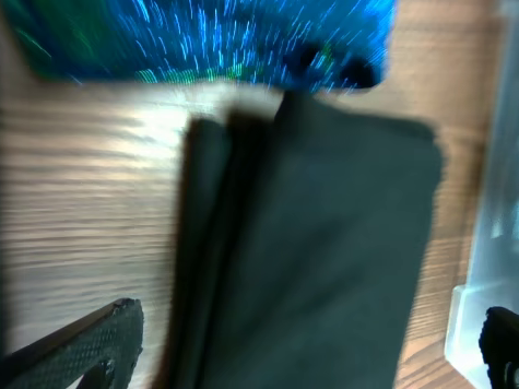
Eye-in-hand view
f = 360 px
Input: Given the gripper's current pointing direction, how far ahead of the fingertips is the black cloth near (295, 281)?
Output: About 5.1cm
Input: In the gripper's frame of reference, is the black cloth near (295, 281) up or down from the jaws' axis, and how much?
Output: Down: 3.0cm
